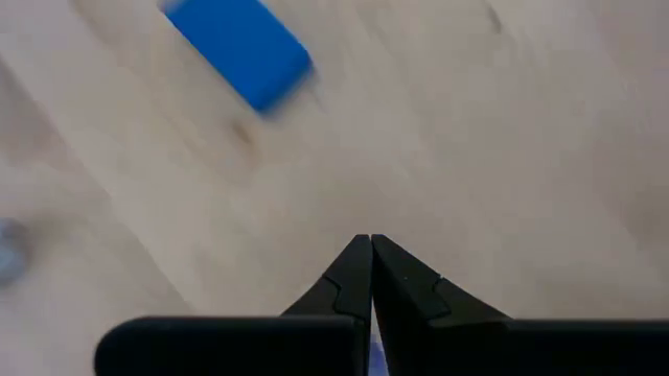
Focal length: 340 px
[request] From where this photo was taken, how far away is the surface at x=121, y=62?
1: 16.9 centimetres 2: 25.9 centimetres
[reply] 1: 16.9 centimetres
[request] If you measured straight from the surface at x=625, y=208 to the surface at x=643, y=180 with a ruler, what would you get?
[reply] 1.6 centimetres.
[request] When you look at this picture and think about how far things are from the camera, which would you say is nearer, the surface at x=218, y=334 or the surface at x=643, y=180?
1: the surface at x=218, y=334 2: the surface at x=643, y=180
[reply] 1: the surface at x=218, y=334
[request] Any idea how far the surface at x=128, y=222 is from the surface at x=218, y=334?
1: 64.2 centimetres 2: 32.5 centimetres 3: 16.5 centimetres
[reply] 3: 16.5 centimetres
